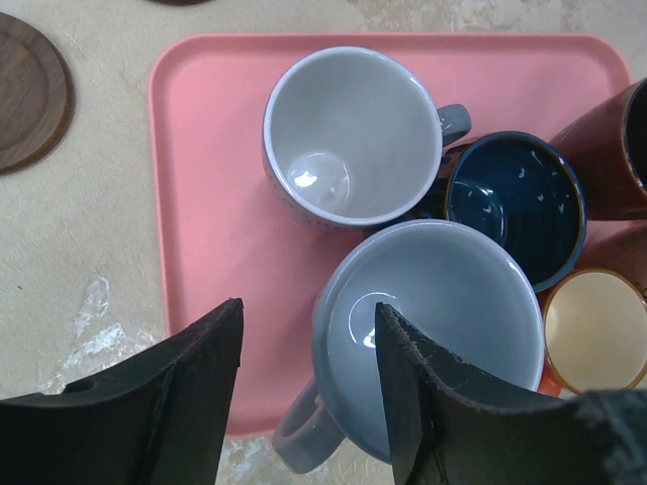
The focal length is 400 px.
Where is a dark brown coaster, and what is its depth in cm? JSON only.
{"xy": [36, 88], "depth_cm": 20.7}
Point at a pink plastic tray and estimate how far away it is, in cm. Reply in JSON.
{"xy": [229, 241], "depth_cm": 22.2}
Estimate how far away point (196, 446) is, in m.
0.09
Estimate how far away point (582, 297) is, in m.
0.20
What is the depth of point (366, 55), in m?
0.15
